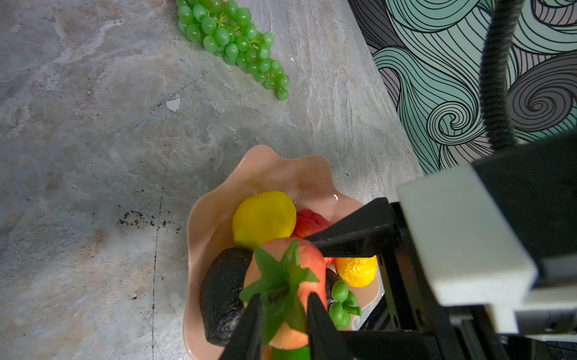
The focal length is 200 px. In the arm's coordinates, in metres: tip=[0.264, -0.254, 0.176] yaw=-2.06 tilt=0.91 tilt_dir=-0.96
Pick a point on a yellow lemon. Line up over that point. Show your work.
Yellow lemon: at (265, 215)
Where the gripper would land: (271, 297)
Error right in the picture ~ 0.036 m (measured in the arm's xy plane; from this camera angle, the point appears left of the landing spot)
Error up in the picture ~ 0.056 m
Picture right, in the arm's axes = (cos(yaw), sin(yaw)) = (cos(-2.06), sin(-2.06)) = (-0.470, -0.883)
Picture up, in the arm's axes = (-sin(yaw), cos(yaw)) = (0.883, -0.470)
Move = error right * picture right + error up * picture up = 0.036 * (-0.470, -0.883) + 0.056 * (0.883, -0.470) = (0.033, -0.058) m
New position = tip + move = (0.264, -0.254) + (0.033, -0.058) = (0.297, -0.312) m
Length of the move = sqrt(0.033**2 + (-0.058)**2) = 0.067 m
Already lined up (within 0.02 m)? 0.067 >= 0.02, so no
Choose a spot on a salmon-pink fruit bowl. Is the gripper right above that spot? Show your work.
Salmon-pink fruit bowl: at (263, 173)
Where the gripper would land: (271, 297)
Error right in the picture ~ 0.045 m (measured in the arm's xy plane; from this camera angle, the point appears left of the landing spot)
Error up in the picture ~ 0.110 m
Picture right, in the arm's axes = (cos(yaw), sin(yaw)) = (cos(-2.06), sin(-2.06)) = (-0.470, -0.883)
Picture up, in the arm's axes = (-sin(yaw), cos(yaw)) = (0.883, -0.470)
Move = error right * picture right + error up * picture up = 0.045 * (-0.470, -0.883) + 0.110 * (0.883, -0.470) = (0.076, -0.091) m
New position = tip + move = (0.264, -0.254) + (0.076, -0.091) = (0.340, -0.345) m
Length of the move = sqrt(0.076**2 + (-0.091)**2) = 0.119 m
Lined up (within 0.02 m)? 0.119 >= 0.02, so no
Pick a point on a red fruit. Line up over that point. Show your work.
Red fruit: at (311, 223)
Where the gripper would land: (271, 297)
Error right in the picture ~ 0.097 m
Error up in the picture ~ 0.053 m
Picture right, in the arm's axes = (cos(yaw), sin(yaw)) = (cos(-2.06), sin(-2.06)) = (-0.470, -0.883)
Picture up, in the arm's axes = (-sin(yaw), cos(yaw)) = (0.883, -0.470)
Move = error right * picture right + error up * picture up = 0.097 * (-0.470, -0.883) + 0.053 * (0.883, -0.470) = (0.001, -0.111) m
New position = tip + move = (0.264, -0.254) + (0.001, -0.111) = (0.265, -0.365) m
Length of the move = sqrt(0.001**2 + (-0.111)**2) = 0.111 m
Already lined up (within 0.02 m)? 0.111 >= 0.02, so no
